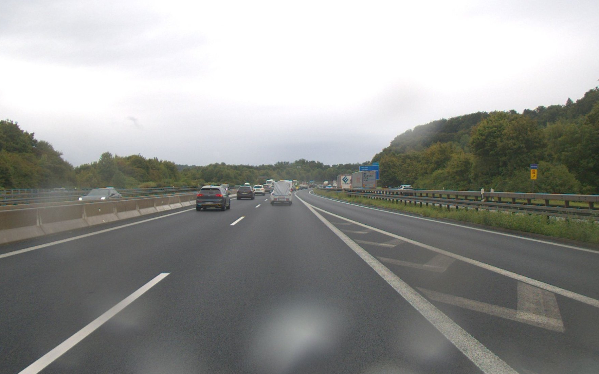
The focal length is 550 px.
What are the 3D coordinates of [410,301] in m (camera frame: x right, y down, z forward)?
(1.49, 1.47, 7.40)

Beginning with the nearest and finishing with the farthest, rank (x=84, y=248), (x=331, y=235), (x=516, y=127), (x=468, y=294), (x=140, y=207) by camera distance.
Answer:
(x=468, y=294) → (x=84, y=248) → (x=331, y=235) → (x=140, y=207) → (x=516, y=127)

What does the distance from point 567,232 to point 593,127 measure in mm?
60246

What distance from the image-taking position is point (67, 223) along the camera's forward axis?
692 inches

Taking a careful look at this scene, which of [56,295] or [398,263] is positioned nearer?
[56,295]

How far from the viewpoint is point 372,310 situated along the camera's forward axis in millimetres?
7005

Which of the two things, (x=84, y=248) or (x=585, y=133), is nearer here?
(x=84, y=248)

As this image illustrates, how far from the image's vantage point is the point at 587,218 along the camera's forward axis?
51.5ft

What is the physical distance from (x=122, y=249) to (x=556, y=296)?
944 cm

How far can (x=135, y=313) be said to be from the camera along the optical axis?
658 cm

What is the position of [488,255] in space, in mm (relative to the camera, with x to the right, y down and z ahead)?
(4319, 1497, 12580)

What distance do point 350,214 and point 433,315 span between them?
2383cm

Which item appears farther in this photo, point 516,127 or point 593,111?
point 593,111

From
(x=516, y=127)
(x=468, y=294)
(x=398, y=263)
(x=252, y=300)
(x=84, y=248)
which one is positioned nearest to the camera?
(x=252, y=300)

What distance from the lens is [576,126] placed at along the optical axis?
227 ft

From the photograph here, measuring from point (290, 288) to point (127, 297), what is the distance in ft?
7.68

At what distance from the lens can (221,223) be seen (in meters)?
22.3

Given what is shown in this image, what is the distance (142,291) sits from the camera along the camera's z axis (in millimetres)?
7993

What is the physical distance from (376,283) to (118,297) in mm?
3886

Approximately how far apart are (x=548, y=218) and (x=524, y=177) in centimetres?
3962

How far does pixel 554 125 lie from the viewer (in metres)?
71.7

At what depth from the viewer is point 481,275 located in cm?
961

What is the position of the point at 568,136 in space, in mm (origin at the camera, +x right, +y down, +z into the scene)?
(33396, -5995, 68441)
